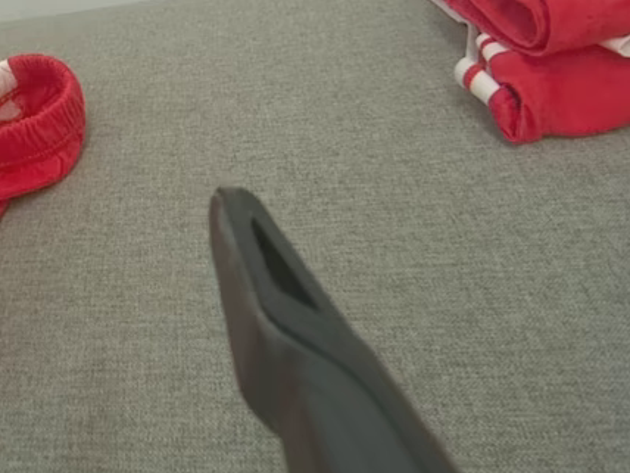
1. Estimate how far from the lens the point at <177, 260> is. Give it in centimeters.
around 22.9 centimeters
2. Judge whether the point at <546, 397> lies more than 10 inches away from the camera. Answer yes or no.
no
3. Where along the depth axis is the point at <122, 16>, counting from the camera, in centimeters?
around 38.4 centimeters
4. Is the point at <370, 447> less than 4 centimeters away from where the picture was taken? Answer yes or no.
no
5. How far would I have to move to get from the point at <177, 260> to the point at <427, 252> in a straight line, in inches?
around 2.9 inches
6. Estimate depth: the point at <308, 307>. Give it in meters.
around 0.091 meters
